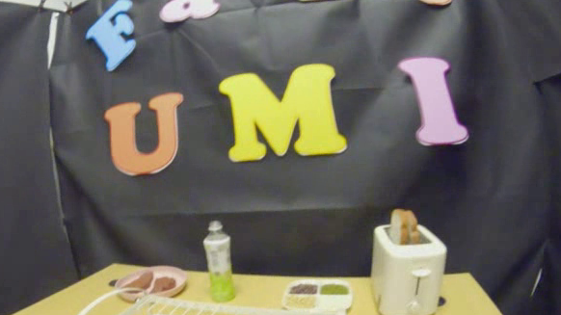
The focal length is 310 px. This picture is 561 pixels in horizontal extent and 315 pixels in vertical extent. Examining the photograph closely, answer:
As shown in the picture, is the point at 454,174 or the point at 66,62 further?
the point at 66,62

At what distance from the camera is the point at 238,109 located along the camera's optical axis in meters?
0.88

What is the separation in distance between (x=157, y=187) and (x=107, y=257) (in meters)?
0.38

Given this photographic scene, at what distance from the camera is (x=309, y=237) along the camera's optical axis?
2.731 ft

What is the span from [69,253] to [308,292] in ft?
2.94

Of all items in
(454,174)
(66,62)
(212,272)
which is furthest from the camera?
(66,62)

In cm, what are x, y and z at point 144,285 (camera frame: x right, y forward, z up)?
(-35.0, 68.7, -37.9)

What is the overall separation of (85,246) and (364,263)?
0.98 meters

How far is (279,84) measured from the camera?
34.07 inches

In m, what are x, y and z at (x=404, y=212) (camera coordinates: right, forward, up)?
(0.283, 0.649, -0.125)

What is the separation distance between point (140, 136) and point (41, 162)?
40.3 centimetres

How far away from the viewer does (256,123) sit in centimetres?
87.5

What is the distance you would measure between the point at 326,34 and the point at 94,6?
95.2 cm

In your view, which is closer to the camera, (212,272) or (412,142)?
(212,272)

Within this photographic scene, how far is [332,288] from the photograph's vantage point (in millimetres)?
694

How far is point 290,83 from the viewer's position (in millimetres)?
861

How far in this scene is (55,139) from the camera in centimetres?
94.2

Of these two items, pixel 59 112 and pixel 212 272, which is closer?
pixel 212 272

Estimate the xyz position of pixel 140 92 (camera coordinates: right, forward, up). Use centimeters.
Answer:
(-44.5, 94.0, 26.5)

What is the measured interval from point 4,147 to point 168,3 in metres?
0.81

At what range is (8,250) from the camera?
663 mm

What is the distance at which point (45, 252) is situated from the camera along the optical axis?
80.8 centimetres

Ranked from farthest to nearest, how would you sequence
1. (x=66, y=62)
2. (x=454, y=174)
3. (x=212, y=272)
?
(x=66, y=62)
(x=454, y=174)
(x=212, y=272)
